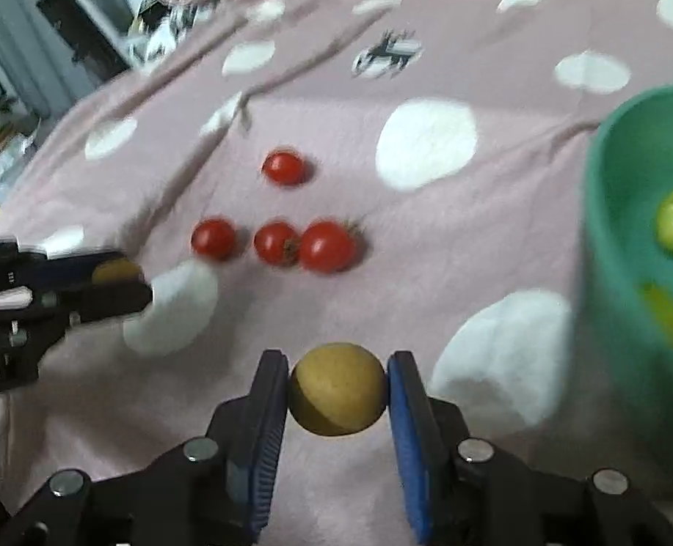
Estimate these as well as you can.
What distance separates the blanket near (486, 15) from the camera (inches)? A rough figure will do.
17
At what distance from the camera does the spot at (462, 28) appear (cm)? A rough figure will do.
41
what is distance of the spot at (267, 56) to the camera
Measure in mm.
483
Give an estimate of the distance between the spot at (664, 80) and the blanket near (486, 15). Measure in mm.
219
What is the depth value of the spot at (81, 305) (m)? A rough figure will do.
0.16
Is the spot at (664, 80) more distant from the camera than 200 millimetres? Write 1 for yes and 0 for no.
1
